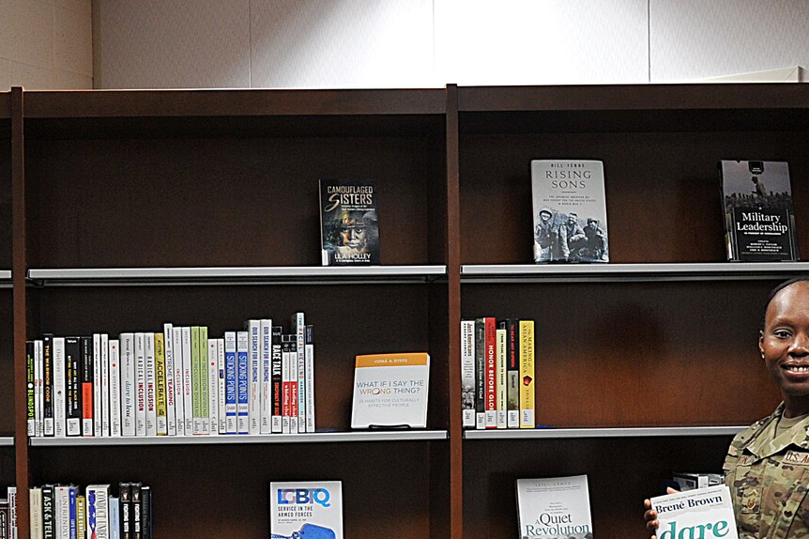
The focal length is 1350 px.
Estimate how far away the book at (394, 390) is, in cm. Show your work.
Endpoints: (352, 390), (428, 390)
Physical span ≈ 19.1 cm
Span in pixels = 428 − 352 = 76 px
Distance = focal length × physical span / span in pixels = 1350 × 19.1 / 76 = 339.3 cm
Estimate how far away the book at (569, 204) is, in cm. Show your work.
Endpoints: (569, 159), (569, 262)
Physical span ≈ 26.3 cm
Span in pixels = 262 − 159 = 103 px
Distance = focal length × physical span / span in pixels = 1350 × 26.3 / 103 = 344.7 cm
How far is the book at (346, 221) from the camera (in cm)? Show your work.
Endpoints: (349, 179), (349, 264)
Physical span ≈ 21.8 cm
Span in pixels = 264 − 179 = 85 px
Distance = focal length × physical span / span in pixels = 1350 × 21.8 / 85 = 346.2 cm
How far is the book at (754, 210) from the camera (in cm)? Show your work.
Endpoints: (757, 160), (757, 261)
Physical span ≈ 25.7 cm
Span in pixels = 261 − 160 = 101 px
Distance = focal length × physical span / span in pixels = 1350 × 25.7 / 101 = 343.5 cm
